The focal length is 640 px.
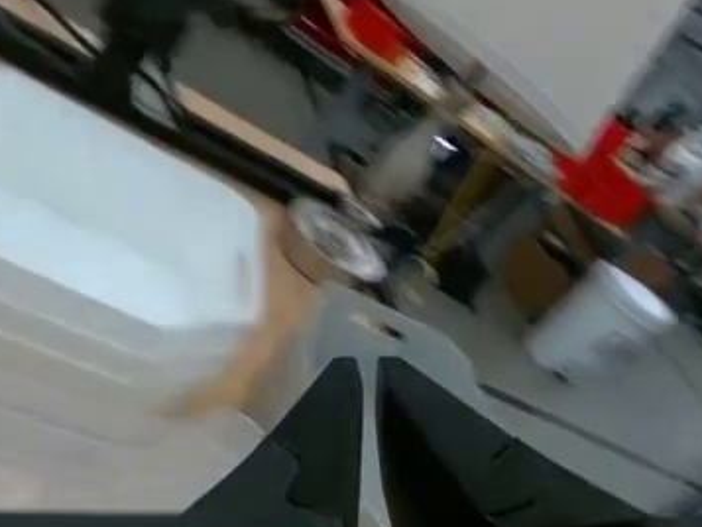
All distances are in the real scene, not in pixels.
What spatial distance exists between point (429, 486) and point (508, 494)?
0.047 feet

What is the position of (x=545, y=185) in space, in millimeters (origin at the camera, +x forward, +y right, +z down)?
(3065, 905, -363)

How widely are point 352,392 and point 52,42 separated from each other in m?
0.716

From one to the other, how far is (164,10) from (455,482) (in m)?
0.425

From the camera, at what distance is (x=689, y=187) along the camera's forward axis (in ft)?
10.962

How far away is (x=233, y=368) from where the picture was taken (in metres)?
0.504

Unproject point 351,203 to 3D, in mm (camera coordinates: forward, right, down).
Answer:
(715, -2, -67)

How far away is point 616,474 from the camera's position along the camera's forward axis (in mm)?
3022

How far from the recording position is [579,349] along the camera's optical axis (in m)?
3.282

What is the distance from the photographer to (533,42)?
53.7 cm

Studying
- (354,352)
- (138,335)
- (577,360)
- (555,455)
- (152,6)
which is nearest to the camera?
(138,335)

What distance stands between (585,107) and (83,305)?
45.3 centimetres

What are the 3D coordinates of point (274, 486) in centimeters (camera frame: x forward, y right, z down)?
(6.2, -0.8, 2.2)

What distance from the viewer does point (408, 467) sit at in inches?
3.24

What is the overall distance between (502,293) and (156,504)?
368.2 cm

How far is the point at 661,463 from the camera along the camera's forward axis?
11.735 ft

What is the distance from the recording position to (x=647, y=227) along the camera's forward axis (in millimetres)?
3402

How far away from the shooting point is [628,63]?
579mm

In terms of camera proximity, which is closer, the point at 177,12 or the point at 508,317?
the point at 177,12

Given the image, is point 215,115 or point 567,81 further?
point 215,115

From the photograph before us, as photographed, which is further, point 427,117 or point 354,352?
point 427,117

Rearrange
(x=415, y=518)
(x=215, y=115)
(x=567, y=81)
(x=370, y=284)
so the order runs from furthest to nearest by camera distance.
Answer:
(x=215, y=115)
(x=370, y=284)
(x=567, y=81)
(x=415, y=518)

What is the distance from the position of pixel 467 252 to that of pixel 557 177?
0.662 meters
